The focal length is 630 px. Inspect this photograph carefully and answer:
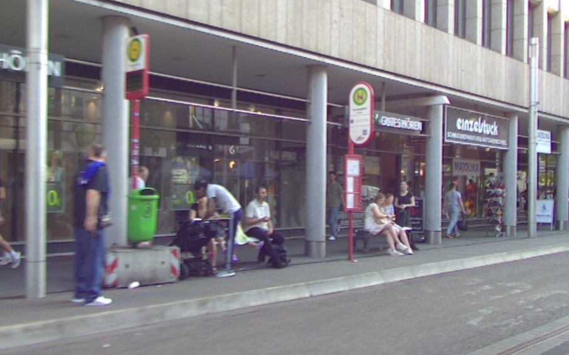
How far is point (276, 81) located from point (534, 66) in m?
9.28

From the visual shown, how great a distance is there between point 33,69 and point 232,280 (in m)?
3.90

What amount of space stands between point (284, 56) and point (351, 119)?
1.79 meters

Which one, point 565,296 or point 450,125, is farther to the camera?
point 450,125

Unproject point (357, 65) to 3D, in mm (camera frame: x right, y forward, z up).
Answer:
(1495, 13638, 2267)

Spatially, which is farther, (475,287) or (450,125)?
(450,125)

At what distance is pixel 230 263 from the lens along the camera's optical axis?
9.80 m

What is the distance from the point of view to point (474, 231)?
2161 centimetres

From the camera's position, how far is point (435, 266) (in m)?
11.9

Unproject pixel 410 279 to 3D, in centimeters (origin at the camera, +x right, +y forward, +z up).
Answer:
(206, 1086, -164)

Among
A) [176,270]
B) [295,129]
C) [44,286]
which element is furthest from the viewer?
[295,129]

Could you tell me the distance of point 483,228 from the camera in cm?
2352

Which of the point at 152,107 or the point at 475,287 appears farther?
the point at 152,107

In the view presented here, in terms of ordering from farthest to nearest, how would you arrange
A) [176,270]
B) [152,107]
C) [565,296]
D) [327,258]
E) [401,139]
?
[401,139]
[152,107]
[327,258]
[565,296]
[176,270]

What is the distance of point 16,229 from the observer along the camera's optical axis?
46.4ft

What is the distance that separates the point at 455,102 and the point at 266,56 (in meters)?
7.22

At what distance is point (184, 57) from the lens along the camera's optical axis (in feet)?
40.9

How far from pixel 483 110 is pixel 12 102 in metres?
13.1

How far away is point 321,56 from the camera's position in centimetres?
1269

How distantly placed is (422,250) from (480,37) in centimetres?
699

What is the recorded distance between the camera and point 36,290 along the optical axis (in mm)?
7258

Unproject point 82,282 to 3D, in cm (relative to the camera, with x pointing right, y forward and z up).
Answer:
(-235, 705, -119)

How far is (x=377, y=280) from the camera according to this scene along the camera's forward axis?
10311 mm
